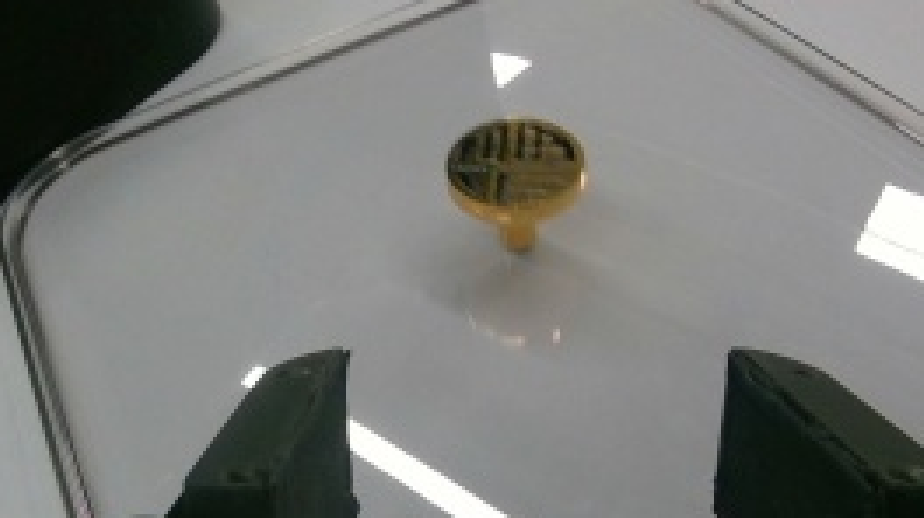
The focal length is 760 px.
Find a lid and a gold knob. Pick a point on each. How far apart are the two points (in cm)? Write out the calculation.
Lid: pixel (785, 292), depth ≈ 19.4 cm
Gold knob: pixel (516, 166), depth ≈ 17.9 cm
Gap across the image ≈ 7.5 cm
Depth gap = 19.4 - 17.9 = 1.5 cm
Distance = √(gap across the image² + depth gap²) = √(7.5² + 1.5²) = 7.6 cm
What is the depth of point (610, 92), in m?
0.248
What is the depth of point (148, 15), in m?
0.253
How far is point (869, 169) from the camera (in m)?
0.217
